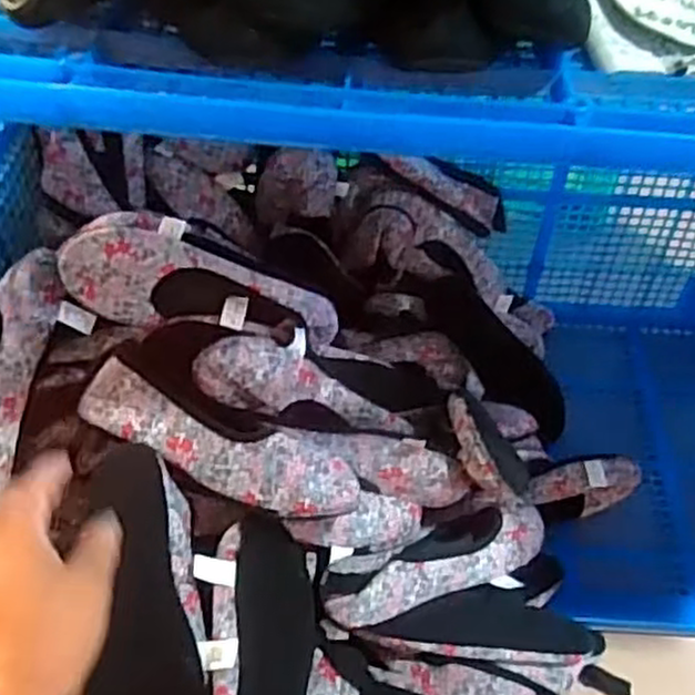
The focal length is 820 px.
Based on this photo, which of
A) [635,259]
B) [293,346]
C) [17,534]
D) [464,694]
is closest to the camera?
[17,534]

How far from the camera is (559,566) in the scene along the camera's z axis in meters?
0.917

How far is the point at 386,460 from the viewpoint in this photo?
29.24 inches

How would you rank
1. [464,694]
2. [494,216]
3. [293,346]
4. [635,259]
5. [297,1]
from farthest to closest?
[635,259], [494,216], [293,346], [464,694], [297,1]

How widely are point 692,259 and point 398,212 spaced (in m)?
0.492

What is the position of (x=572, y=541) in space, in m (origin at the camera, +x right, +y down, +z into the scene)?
(0.282, 0.243, 0.993)

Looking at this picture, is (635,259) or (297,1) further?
(635,259)

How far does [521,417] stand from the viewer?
975 millimetres

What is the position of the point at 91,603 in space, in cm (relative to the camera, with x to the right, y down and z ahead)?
(-14.0, 14.0, 44.2)

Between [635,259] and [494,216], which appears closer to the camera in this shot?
[494,216]

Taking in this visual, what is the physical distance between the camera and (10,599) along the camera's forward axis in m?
0.423

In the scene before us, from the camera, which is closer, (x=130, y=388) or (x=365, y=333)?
(x=130, y=388)

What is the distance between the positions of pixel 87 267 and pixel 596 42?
1.482ft

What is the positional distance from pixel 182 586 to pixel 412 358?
1.852 ft

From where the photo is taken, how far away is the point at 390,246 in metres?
1.045

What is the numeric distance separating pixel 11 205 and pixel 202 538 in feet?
1.365

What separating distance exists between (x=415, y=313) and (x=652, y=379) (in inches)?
16.28

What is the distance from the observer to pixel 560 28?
0.500m

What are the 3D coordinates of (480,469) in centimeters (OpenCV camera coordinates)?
(11.9, 11.0, 72.1)

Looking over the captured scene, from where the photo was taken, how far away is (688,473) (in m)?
1.152

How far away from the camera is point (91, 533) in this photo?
0.475m

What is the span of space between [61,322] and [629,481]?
67.2cm

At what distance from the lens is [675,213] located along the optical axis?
118.5cm
